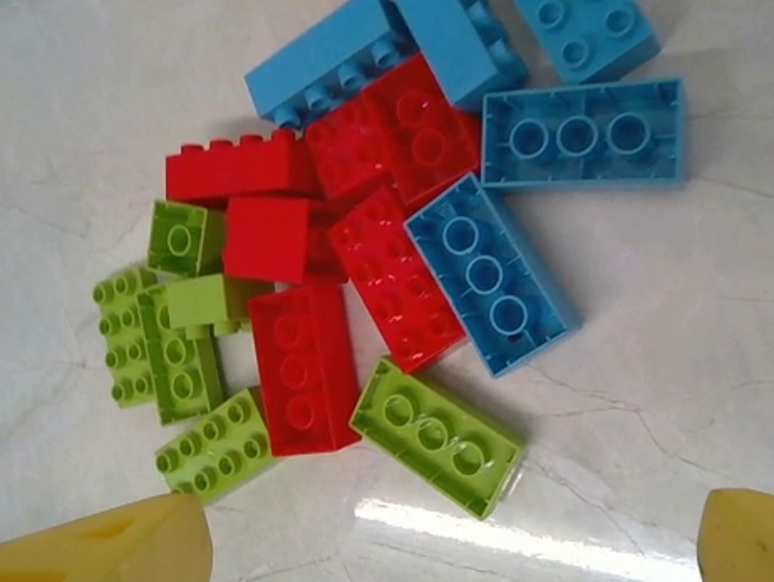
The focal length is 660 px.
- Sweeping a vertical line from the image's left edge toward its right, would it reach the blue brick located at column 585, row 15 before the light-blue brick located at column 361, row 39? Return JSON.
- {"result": "no"}
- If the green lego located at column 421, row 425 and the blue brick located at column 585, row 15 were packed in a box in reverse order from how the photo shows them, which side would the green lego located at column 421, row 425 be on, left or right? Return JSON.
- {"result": "right"}
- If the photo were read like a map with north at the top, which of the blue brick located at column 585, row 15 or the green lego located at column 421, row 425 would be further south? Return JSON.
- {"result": "the green lego"}
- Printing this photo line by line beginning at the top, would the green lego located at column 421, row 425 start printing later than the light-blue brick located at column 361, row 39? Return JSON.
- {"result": "yes"}
